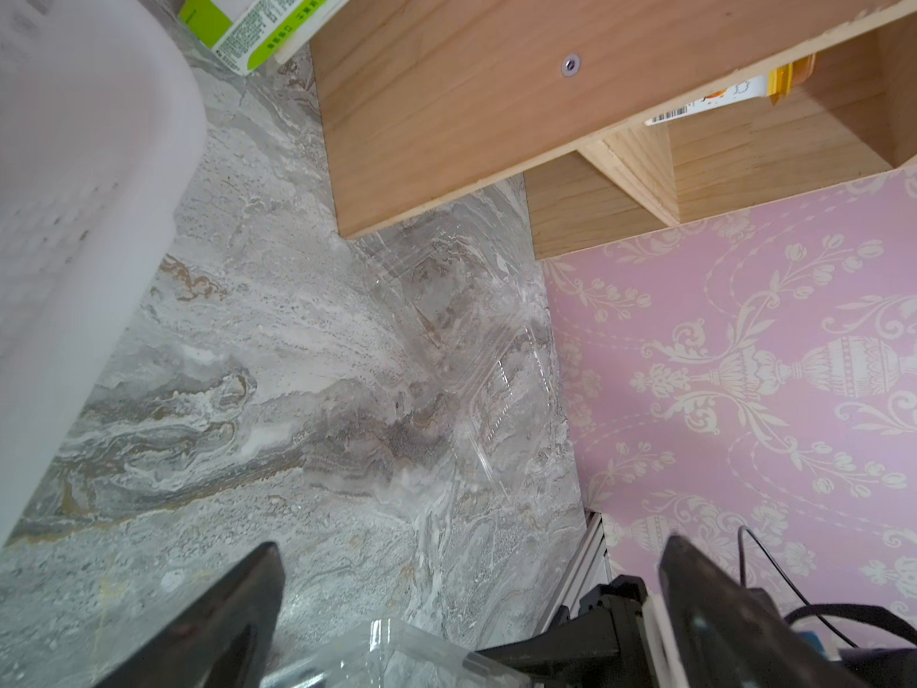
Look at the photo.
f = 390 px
What's the sideways correction so the jaws line up with the white basket at x=48, y=302? Tell me briefly.
My estimate is 12.7 cm left.
Which direction, up or down in its own view, must the hand go to point right at the white basket at x=48, y=302? Tell me briefly.
Up, toward the white basket at x=48, y=302.
Measured only along the gripper's pointing direction, how far away from the fingertips is the white basket at x=48, y=302? Tell me briefly.
Approximately 4.5 cm.
